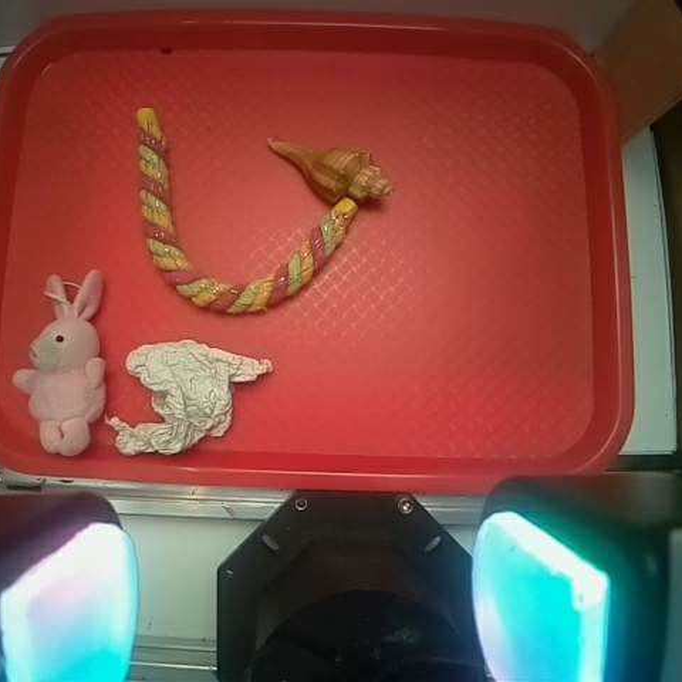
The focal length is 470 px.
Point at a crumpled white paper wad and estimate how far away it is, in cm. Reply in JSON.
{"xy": [186, 394], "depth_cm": 25.8}
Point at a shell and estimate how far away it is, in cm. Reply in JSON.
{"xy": [334, 169], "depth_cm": 27.4}
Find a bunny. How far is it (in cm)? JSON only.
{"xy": [66, 367], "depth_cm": 26.2}
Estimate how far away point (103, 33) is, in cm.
30.9
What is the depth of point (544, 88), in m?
0.302
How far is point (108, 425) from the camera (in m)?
0.284
